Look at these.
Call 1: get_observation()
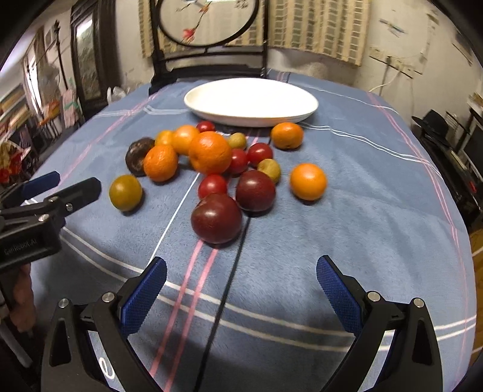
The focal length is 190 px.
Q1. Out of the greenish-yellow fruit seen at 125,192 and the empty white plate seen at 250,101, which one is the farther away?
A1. Between the greenish-yellow fruit seen at 125,192 and the empty white plate seen at 250,101, the greater distance from the camera belongs to the empty white plate.

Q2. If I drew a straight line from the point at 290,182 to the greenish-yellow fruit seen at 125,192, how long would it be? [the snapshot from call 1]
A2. The actual distance between the point at 290,182 and the greenish-yellow fruit seen at 125,192 is close to 166 millimeters.

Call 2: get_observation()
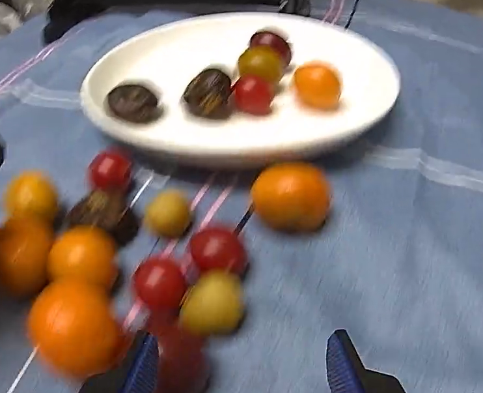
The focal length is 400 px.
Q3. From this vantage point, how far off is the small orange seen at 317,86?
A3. The estimated depth of the small orange seen at 317,86 from the camera is 284 millimeters.

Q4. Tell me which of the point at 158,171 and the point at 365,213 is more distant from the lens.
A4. Ranking the point at 158,171 and the point at 365,213 by depth, the farther comes out as the point at 158,171.

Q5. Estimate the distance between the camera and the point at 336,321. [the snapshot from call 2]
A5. The depth of the point at 336,321 is 180 millimeters.

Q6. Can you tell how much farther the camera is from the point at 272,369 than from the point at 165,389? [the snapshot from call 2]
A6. Relative to the camera, the point at 272,369 is deeper than the point at 165,389 by 29 millimeters.

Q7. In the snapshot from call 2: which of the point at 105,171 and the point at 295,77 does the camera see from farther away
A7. Comparing the point at 105,171 with the point at 295,77, the object at greater depth is the point at 295,77.

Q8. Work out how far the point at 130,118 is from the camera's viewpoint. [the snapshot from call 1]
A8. The point at 130,118 has a depth from the camera of 332 millimeters.

